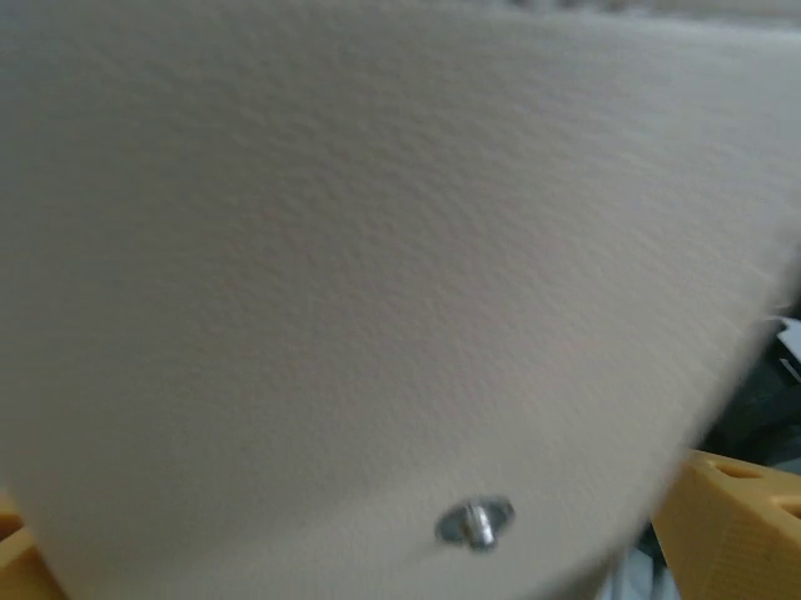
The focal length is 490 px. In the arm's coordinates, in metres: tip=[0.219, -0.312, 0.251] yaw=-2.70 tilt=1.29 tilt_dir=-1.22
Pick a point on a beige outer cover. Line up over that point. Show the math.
Beige outer cover: pixel (376, 275)
Spot straight below the gripper: (399, 474)
Gap right in the image ≈ -0.019 m
Gap up in the image ≈ -0.004 m
Image right, in the arm's axes = (cos(yaw), sin(yaw)) = (cos(-2.70), sin(-2.70)) = (-0.904, -0.427)
Image up, in the arm's axes = (-sin(yaw), cos(yaw)) = (0.427, -0.904)
Move = gap right × image right + gap up × image up = -0.019 × (-0.904, -0.427) + (-0.004) × (0.427, -0.904) = (0.015, 0.012) m
Target = tip + move = (0.219, -0.312) + (0.015, 0.012) = (0.234, -0.300) m
Distance to move = √(0.015² + 0.012²) = 0.019 m
Lined up before moving (within 0.02 m)? 0.019 < 0.02, so yes
